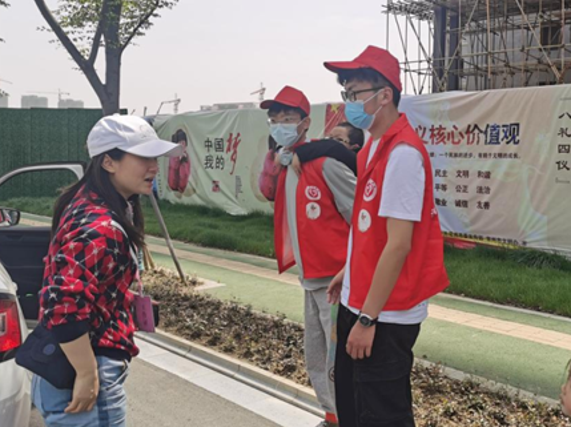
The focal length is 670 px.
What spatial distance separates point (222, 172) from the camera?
15.7 meters

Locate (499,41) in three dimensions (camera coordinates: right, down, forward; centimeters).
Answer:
(625, -501, 1900)

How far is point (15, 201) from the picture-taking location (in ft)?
63.4

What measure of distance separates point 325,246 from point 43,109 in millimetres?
20718

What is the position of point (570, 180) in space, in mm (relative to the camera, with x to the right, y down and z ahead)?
(3609, -419, 8244)

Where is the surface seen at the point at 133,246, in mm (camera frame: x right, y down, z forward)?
(-502, 110, 2279)

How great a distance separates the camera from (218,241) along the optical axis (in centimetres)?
1139

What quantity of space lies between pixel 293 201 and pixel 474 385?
5.94 feet

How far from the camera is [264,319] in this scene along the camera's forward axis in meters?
6.32

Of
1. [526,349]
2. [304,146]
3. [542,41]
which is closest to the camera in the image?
[304,146]

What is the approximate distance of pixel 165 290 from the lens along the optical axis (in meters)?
7.69

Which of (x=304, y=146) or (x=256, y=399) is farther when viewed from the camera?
(x=256, y=399)

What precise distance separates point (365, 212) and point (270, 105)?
1.70 meters

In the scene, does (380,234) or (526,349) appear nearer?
(380,234)

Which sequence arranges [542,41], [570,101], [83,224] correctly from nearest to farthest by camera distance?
[83,224], [570,101], [542,41]

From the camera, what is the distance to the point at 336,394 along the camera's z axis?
10.1 ft

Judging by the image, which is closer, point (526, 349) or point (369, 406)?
point (369, 406)

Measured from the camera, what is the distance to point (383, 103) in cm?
284

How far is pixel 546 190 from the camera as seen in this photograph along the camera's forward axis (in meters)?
8.52

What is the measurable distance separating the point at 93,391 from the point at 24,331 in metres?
1.07

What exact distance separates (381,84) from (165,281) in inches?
232

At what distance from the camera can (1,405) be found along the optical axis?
2.75m

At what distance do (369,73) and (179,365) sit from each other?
3.37 meters
